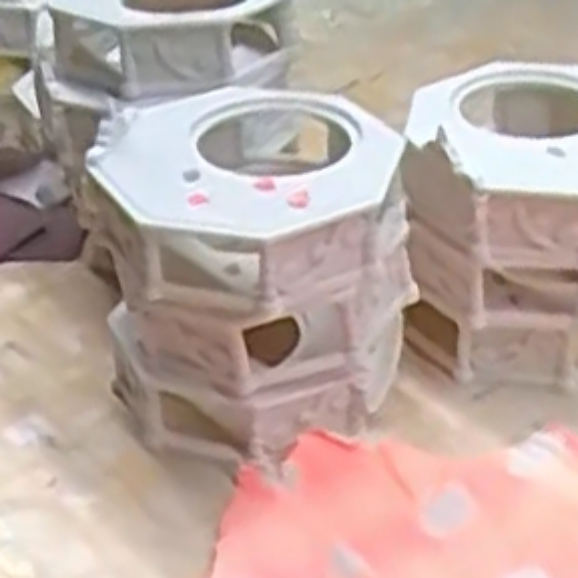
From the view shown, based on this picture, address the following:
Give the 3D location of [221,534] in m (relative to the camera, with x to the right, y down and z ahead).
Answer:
(-0.025, 0.091, 0.491)

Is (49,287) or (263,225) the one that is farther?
(49,287)

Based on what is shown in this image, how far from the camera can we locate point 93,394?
574 mm

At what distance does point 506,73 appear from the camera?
58.6 cm

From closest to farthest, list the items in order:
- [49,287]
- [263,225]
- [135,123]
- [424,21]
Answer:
[263,225] < [135,123] < [49,287] < [424,21]

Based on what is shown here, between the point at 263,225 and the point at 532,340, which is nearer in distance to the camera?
the point at 263,225

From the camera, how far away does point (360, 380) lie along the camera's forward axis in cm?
52.4

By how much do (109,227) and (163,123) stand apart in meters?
0.050

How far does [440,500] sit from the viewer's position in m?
0.508

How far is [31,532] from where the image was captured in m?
0.511

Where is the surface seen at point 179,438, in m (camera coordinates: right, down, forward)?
(-0.045, 0.061, 0.540)

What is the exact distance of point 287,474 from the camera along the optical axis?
51.7cm

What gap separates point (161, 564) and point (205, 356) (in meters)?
0.079

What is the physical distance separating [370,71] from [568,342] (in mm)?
336

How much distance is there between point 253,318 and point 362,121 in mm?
98

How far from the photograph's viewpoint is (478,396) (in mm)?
572

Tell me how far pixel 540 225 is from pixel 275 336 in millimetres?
119

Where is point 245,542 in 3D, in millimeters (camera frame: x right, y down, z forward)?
(-16, 95, 493)

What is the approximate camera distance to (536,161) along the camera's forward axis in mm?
521

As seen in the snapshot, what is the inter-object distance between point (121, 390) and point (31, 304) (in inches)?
3.67

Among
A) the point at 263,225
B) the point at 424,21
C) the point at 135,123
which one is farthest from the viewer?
the point at 424,21

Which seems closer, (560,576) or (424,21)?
(560,576)

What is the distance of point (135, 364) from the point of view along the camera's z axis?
541mm
